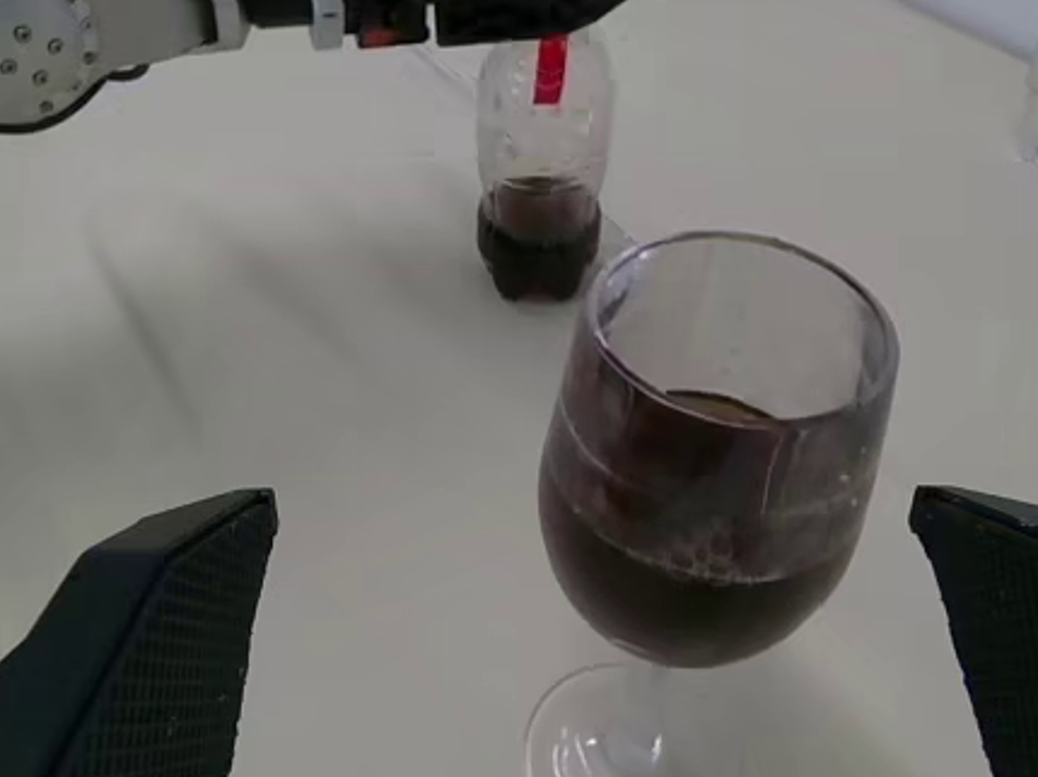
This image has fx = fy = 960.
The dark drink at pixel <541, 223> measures 5.5cm across.
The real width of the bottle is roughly 5.7cm.
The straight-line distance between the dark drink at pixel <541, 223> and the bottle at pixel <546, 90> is 6.2cm.
